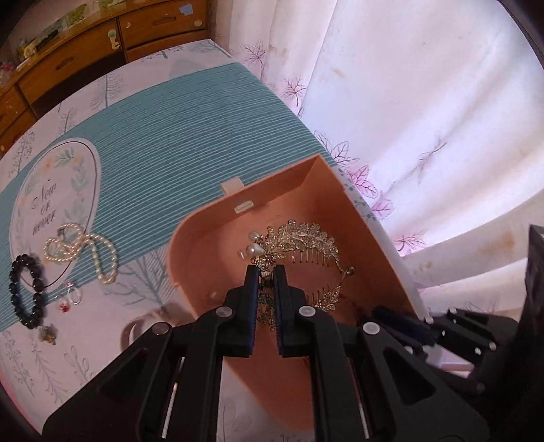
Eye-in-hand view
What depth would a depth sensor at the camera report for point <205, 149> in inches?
7.8 inches.
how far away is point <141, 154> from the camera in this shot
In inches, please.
7.4 inches.
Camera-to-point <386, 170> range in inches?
13.0 inches.
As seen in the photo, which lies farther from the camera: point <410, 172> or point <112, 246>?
Point <410, 172>.
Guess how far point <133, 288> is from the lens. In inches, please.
5.6 inches.
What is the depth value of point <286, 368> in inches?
5.3 inches.
